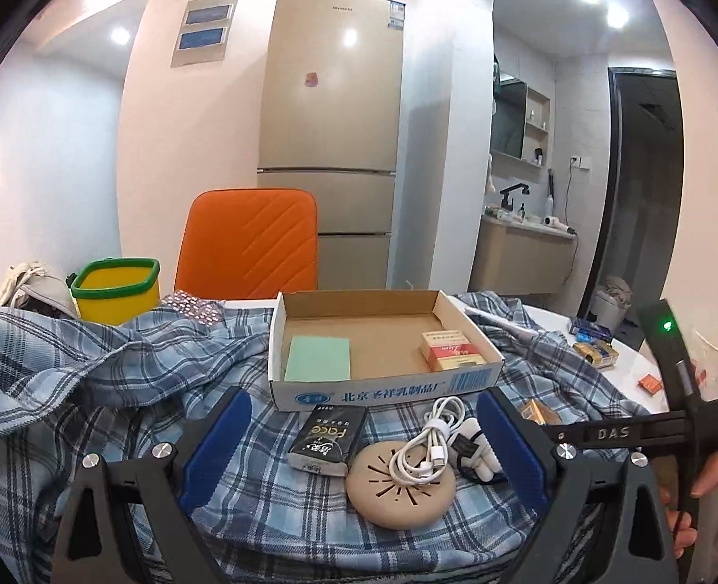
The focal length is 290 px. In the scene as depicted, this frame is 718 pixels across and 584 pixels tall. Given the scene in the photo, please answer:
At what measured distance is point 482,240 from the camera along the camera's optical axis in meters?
1.431

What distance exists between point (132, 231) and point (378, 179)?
140.8 cm

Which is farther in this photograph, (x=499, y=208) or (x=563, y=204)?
(x=563, y=204)

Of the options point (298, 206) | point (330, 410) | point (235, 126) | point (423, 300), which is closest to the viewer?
point (330, 410)

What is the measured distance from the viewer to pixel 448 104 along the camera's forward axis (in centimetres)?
107.8

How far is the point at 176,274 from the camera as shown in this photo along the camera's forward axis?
649 mm

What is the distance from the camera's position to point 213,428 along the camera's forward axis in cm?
7.6

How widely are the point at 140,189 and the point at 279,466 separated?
1.709 metres

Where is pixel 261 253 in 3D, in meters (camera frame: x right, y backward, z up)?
(-0.222, -0.636, 0.088)

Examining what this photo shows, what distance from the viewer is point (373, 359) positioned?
340 mm

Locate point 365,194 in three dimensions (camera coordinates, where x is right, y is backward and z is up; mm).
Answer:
(23, -1069, 371)

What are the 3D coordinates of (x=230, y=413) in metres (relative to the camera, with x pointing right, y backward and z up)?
(-0.045, -0.088, -0.041)

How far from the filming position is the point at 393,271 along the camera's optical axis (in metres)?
1.818

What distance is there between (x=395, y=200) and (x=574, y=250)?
4.057 ft

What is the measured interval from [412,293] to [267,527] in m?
0.362

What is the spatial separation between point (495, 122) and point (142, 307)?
2019mm

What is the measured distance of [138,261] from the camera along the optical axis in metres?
0.355

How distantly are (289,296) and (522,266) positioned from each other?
147.7 centimetres

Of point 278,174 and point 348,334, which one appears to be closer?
point 348,334

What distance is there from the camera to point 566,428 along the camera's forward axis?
6.05 inches

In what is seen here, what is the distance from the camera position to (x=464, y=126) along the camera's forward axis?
1.113 metres

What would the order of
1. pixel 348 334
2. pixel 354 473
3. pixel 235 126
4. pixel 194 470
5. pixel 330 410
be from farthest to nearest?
pixel 235 126, pixel 348 334, pixel 330 410, pixel 354 473, pixel 194 470

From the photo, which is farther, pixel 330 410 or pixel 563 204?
pixel 563 204
